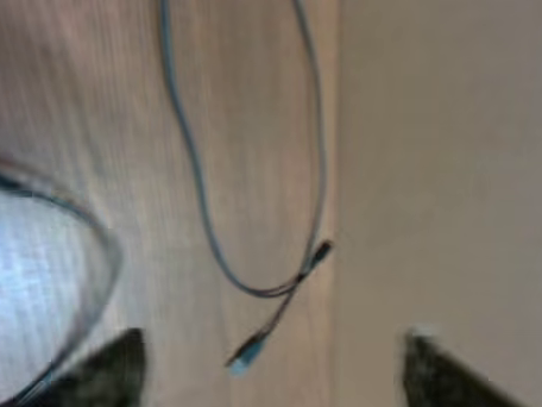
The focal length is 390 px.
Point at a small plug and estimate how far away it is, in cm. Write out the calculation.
Location: (240, 361)
Opposite edges: (230, 373), (264, 333)
Size in pixels = √((264 − 230)² + (373 − 333)²) = 52 px
Actual size ≈ 5.0 cm
Distance from the camera = focal length × actual size / size in pixels = 390 × 5.0 / 52 = 37.5 cm
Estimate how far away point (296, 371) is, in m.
0.452
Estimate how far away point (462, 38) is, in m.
0.315
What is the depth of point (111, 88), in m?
0.247
